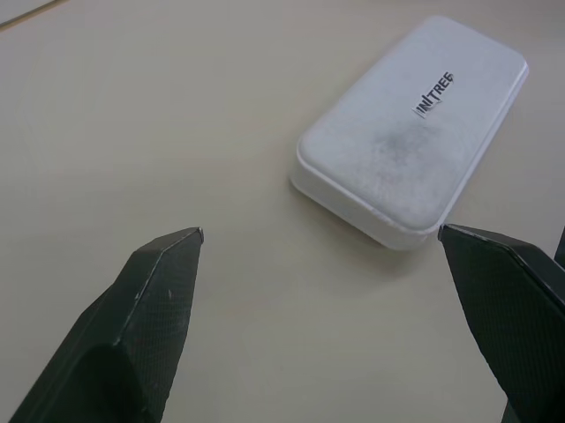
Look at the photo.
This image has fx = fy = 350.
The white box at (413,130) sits 166mm from the camera.
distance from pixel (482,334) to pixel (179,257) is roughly 72mm
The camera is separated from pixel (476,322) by 82mm.
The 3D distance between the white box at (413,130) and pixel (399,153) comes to 17mm.
